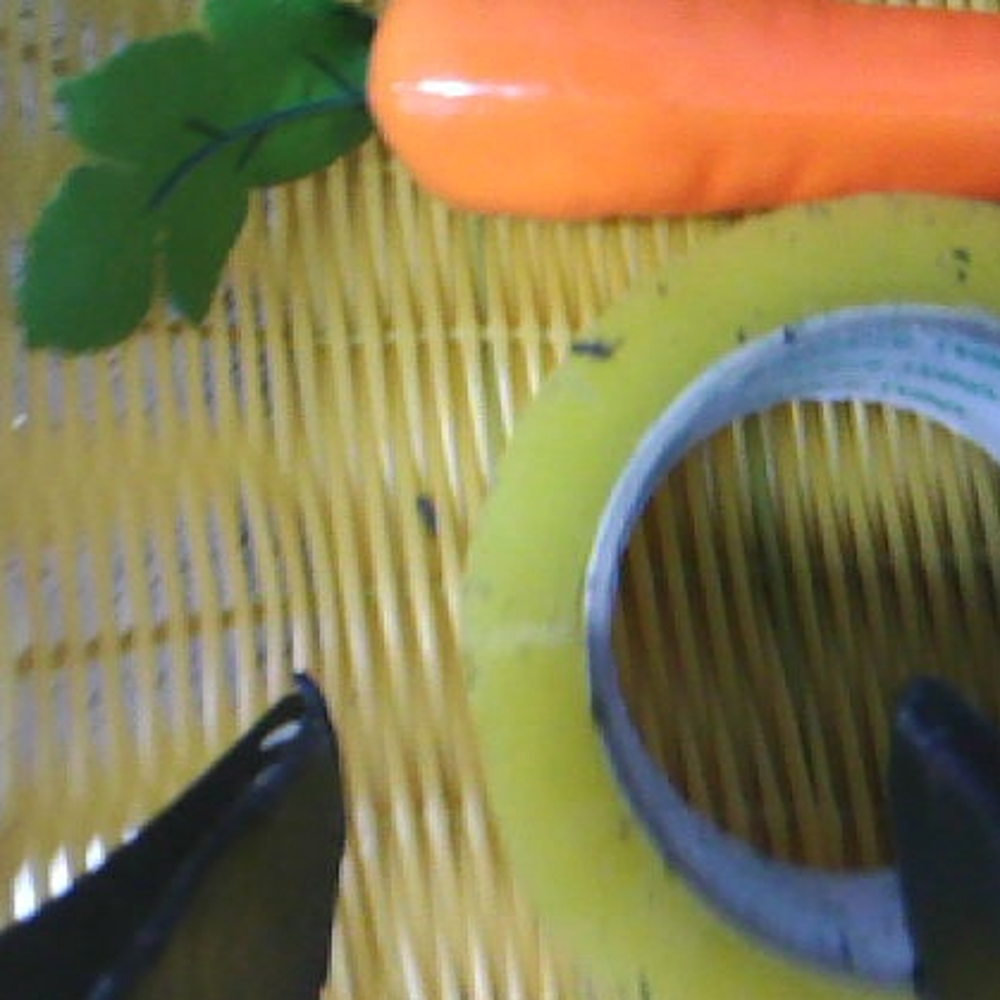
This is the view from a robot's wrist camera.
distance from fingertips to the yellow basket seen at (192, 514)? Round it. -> Approx. 4 inches.
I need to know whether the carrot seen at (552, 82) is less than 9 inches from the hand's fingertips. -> Yes.
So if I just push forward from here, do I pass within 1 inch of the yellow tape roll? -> No.
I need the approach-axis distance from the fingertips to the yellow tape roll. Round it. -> Approx. 2 inches.
